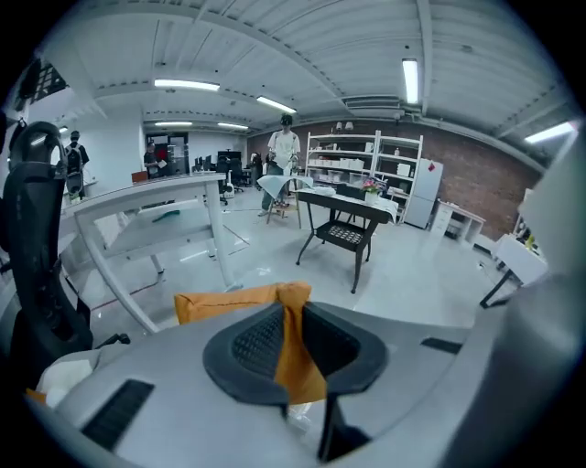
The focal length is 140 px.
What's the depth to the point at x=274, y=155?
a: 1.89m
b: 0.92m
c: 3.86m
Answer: a
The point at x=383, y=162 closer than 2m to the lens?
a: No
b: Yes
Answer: a
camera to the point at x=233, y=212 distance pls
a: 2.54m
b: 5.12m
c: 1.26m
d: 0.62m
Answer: a
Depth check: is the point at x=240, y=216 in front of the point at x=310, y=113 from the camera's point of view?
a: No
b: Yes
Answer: b
